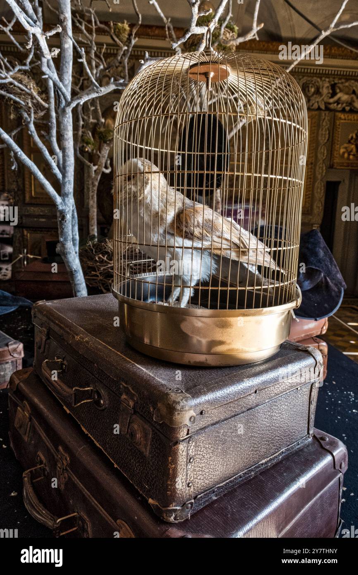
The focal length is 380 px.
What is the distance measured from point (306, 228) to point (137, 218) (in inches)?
187

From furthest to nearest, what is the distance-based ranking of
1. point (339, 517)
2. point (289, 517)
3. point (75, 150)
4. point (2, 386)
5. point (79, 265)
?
point (75, 150) > point (79, 265) > point (2, 386) > point (339, 517) > point (289, 517)

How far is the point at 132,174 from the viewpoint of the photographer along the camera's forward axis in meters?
1.26

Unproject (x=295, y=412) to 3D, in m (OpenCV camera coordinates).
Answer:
(0.37, 0.39, 1.20)

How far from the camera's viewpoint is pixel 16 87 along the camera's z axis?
2561mm

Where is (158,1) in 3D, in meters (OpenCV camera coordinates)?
(-0.26, -3.73, 4.96)

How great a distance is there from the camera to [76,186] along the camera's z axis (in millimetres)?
5133

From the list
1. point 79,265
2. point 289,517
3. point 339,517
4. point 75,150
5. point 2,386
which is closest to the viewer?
point 289,517

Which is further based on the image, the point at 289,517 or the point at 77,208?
the point at 77,208

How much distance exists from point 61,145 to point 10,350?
50.4 inches

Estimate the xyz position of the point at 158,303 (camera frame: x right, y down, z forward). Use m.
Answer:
(-0.06, 0.05, 1.17)

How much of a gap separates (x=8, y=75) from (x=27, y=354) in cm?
178

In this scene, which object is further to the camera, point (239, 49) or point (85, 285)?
point (239, 49)

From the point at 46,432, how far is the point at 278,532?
83cm

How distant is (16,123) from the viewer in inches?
197

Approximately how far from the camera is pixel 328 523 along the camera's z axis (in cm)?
122

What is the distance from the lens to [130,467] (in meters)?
1.01

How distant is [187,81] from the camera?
1104mm

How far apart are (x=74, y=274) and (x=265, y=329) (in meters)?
1.78

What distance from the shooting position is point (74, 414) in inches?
50.9

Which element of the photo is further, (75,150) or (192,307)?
(75,150)

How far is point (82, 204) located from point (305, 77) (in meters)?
3.59

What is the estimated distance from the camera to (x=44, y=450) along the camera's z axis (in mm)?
1375
